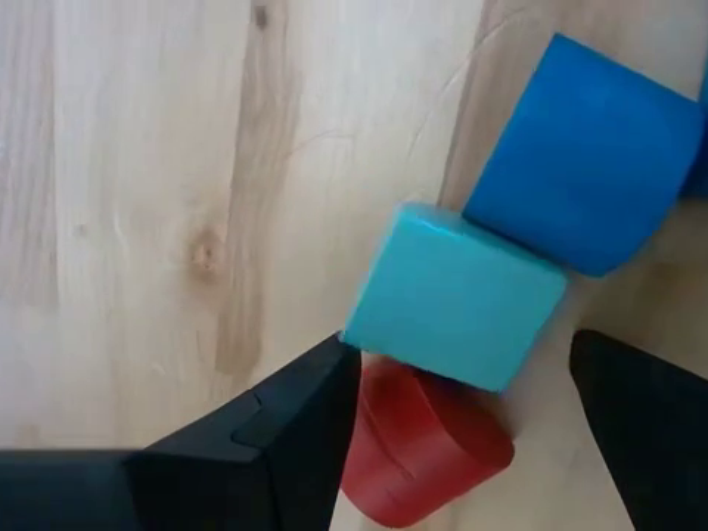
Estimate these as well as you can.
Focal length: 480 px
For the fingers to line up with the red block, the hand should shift 1.1 cm left.
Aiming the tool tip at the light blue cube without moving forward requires 0.4 cm left and 2.2 cm up.
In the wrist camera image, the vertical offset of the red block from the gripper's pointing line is 0.9 cm down.
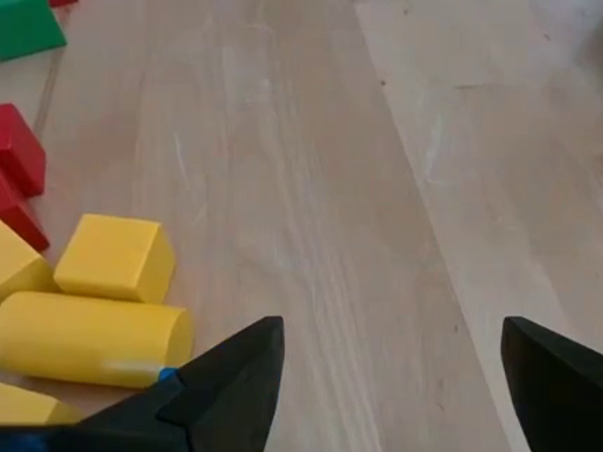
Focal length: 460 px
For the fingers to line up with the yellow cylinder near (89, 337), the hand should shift 10.0 cm left.
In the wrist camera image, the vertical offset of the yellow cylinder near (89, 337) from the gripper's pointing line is 2.5 cm down.
